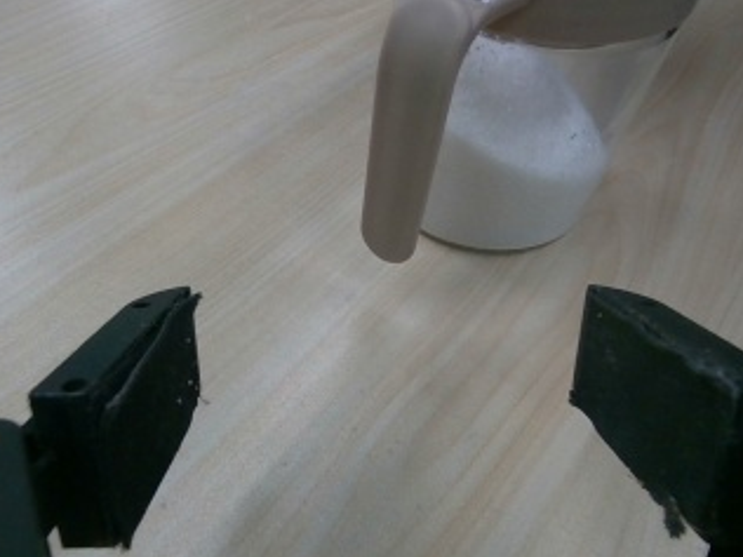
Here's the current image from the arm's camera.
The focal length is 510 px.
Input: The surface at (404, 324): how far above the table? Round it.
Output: 0 cm
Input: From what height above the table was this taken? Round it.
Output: 13 cm
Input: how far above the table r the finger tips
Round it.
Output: 4 cm
